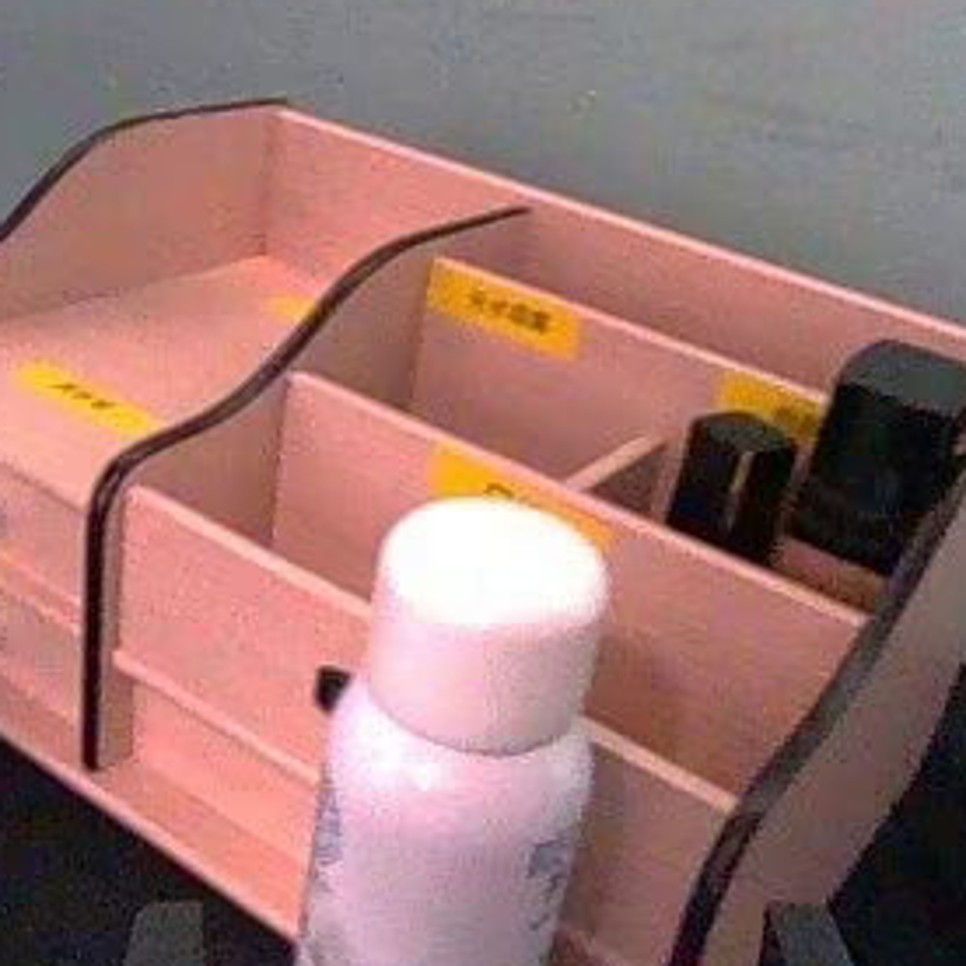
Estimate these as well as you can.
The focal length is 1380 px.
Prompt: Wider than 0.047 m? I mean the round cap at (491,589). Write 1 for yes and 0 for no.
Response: 0

